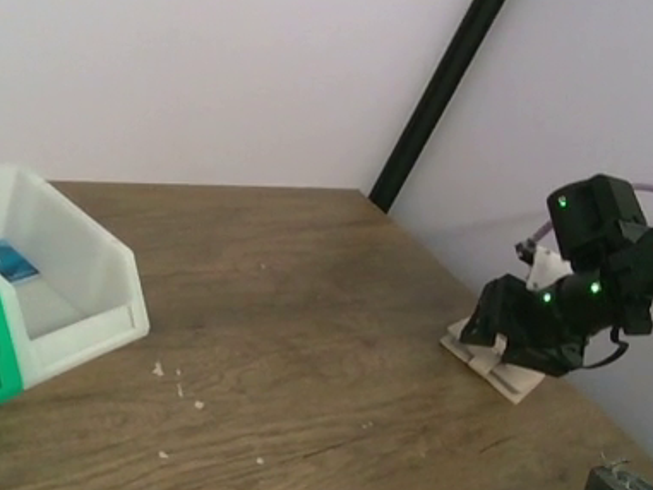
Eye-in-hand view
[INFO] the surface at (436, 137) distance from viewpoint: 1020 mm
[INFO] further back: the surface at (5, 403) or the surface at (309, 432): the surface at (309, 432)
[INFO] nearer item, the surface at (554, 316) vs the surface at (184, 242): the surface at (554, 316)
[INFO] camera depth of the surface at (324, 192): 987 mm
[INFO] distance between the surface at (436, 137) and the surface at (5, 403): 742 mm
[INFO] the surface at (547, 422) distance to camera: 718 mm
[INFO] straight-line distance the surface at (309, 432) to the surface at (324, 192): 495 mm
